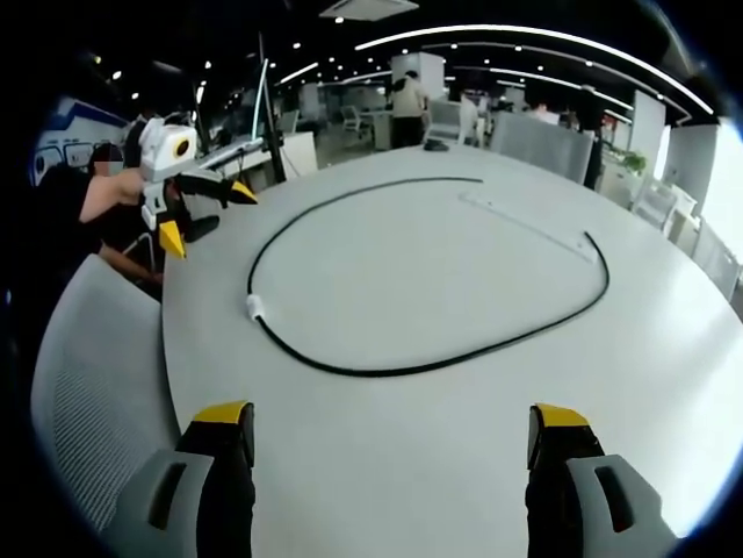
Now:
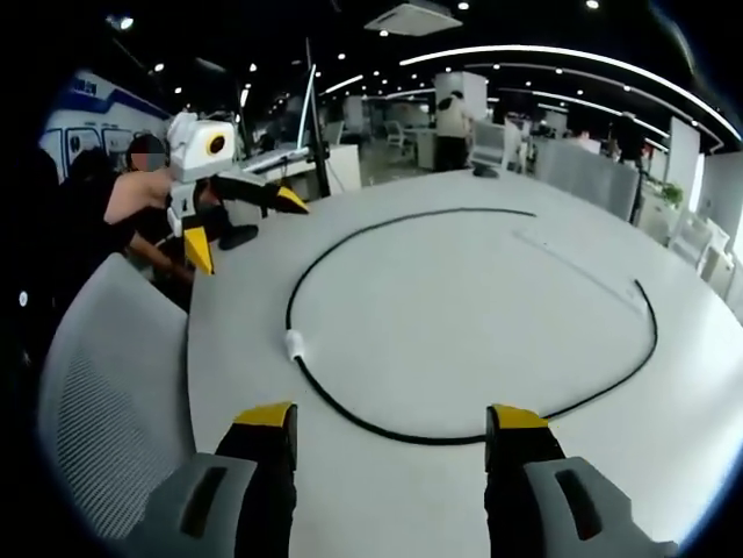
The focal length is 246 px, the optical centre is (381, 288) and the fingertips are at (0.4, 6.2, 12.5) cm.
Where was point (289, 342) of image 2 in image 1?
[250, 305]
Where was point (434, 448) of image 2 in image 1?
[389, 378]
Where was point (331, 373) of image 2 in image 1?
[290, 330]
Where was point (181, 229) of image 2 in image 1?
[156, 223]
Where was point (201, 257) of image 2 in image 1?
[175, 244]
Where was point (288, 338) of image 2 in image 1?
[249, 302]
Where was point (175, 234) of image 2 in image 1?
[150, 228]
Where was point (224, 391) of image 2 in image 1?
[197, 358]
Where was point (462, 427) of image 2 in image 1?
[415, 358]
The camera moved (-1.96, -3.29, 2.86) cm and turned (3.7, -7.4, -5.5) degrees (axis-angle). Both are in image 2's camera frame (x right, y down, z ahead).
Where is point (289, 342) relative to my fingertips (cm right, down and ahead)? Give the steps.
In image 1: (250, 305)
Lens distortion: too large to triangulate
Depth by eye ≈ 23.4 cm
Right of the camera ≈ -9.3 cm
Down from the camera ≈ 5.4 cm
Offset = (right, down, depth) - fingertips = (-9.3, 5.4, 23.4) - (0.4, 6.2, 12.5) = (-9.7, -0.8, 10.9) cm
Would closing now pinch that exact spot? no
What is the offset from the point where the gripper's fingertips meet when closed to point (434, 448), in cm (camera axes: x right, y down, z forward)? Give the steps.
In image 1: (389, 378)
Lens distortion: too large to triangulate
Depth by eye ≈ 15.8 cm
Right of the camera ≈ 4.1 cm
Down from the camera ≈ 12.3 cm
Offset = (right, down, depth) - fingertips = (4.1, 12.3, 15.8) - (0.4, 6.2, 12.5) = (3.7, 6.1, 3.3) cm
Would closing now pinch that exact spot? no
